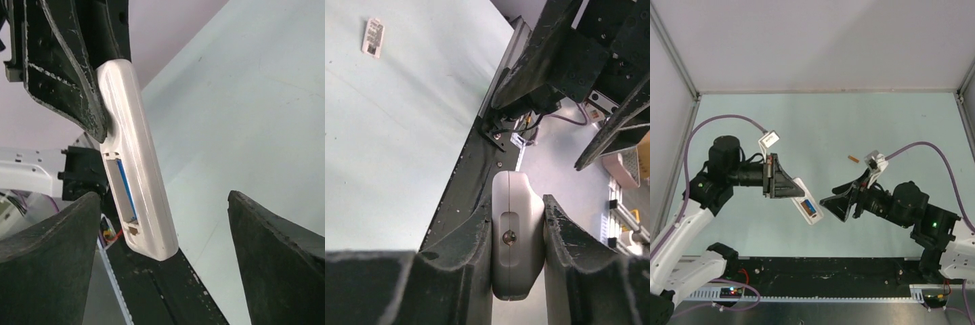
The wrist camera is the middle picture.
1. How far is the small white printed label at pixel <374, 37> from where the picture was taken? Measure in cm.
44.3cm.
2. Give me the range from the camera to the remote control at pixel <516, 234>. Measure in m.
0.104m.
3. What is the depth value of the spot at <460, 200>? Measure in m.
0.468m.
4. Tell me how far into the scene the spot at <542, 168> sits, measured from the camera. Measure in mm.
641mm.
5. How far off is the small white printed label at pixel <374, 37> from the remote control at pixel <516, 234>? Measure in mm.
433mm.
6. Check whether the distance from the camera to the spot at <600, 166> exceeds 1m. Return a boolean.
False
